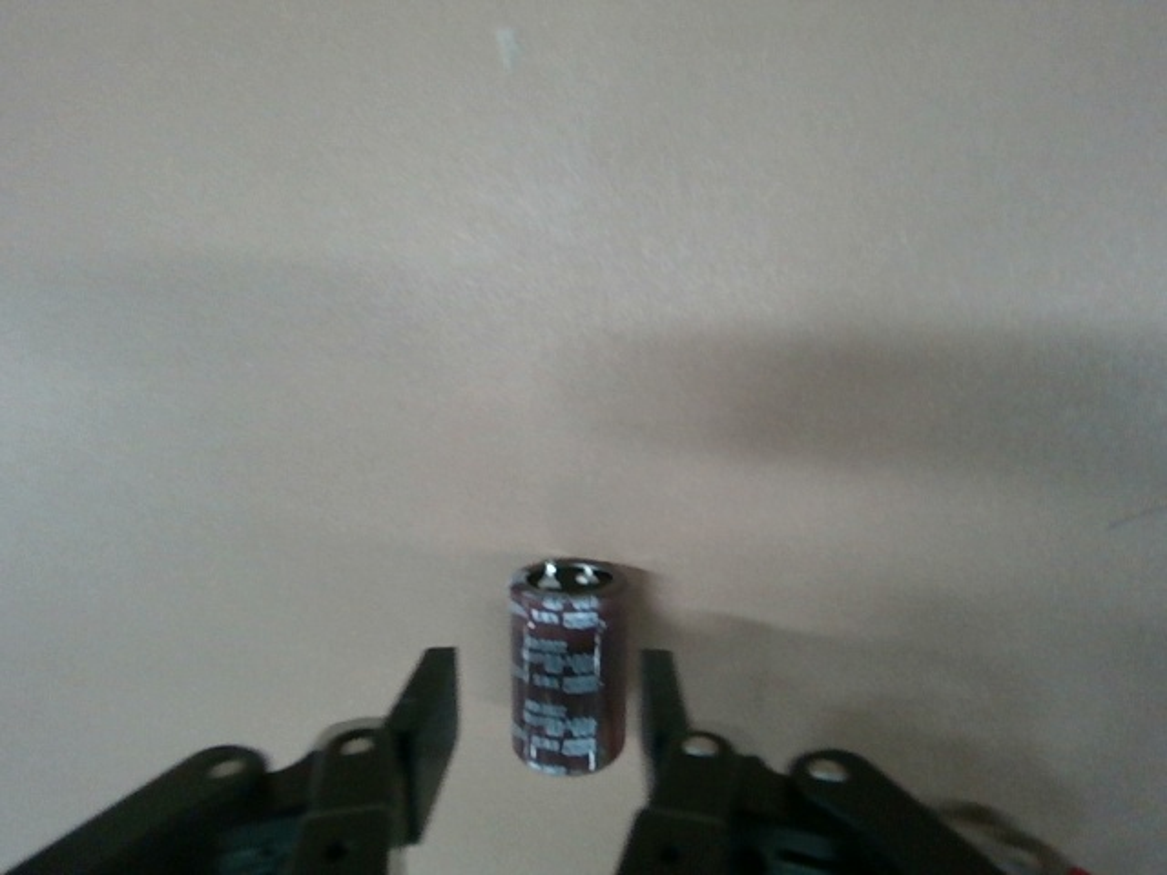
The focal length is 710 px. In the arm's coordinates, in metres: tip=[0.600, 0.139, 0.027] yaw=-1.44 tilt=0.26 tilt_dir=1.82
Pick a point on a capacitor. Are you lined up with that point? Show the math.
Capacitor: pixel (569, 602)
Spot straight below the gripper: (547, 708)
Error right in the picture ≈ 0.005 m
Error up in the picture ≈ 0.026 m
Picture right, in the arm's axes = (cos(yaw), sin(yaw)) = (cos(-1.44), sin(-1.44)) = (0.130, -0.991)
Picture up, in the arm's axes = (-sin(yaw), cos(yaw)) = (0.991, 0.130)
Move = error right × picture right + error up × picture up = 0.005 × (0.130, -0.991) + 0.026 × (0.991, 0.130) = (0.026, -0.002) m
New position = tip + move = (0.600, 0.139) + (0.026, -0.002) = (0.626, 0.137) m
Length of the move = √(0.026² + (-0.002)²) = 0.026 m
Lined up (within 0.02 m)? 0.026 ≥ 0.02, so no
